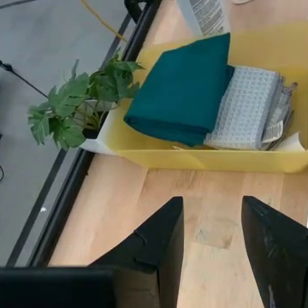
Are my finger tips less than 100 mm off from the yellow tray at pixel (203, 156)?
No

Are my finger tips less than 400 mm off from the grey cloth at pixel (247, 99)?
Yes

